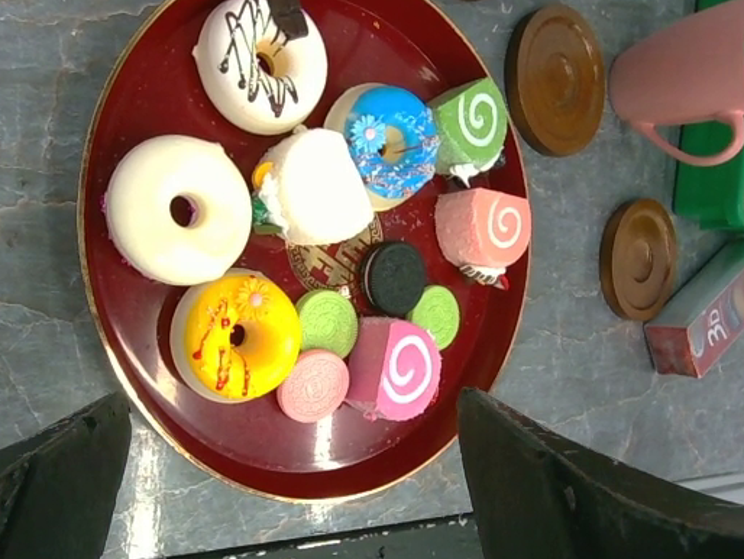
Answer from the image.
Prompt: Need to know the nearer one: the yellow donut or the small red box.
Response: The yellow donut.

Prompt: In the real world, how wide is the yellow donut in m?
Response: Approx. 0.066 m.

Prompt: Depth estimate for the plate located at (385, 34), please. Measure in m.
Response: Approx. 0.345 m.

